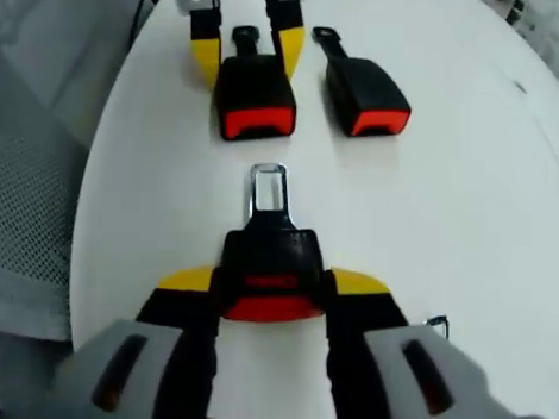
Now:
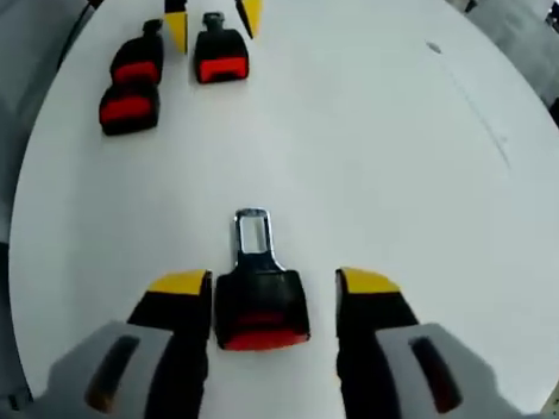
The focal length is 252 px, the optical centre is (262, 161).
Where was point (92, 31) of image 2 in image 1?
[155, 32]
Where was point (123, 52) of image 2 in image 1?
[232, 79]
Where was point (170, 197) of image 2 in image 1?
hidden
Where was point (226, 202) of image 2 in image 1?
hidden
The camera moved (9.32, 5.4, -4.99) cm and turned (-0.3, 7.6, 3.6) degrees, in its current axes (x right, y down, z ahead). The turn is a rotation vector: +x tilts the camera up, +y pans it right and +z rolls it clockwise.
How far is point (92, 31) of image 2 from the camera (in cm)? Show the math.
In image 1: (155, 32)
Lens distortion: too large to triangulate
Estimated depth ≈ 28.7 cm
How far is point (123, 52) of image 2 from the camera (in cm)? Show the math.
In image 1: (232, 79)
Lens distortion: too large to triangulate
Estimated depth ≈ 20.4 cm
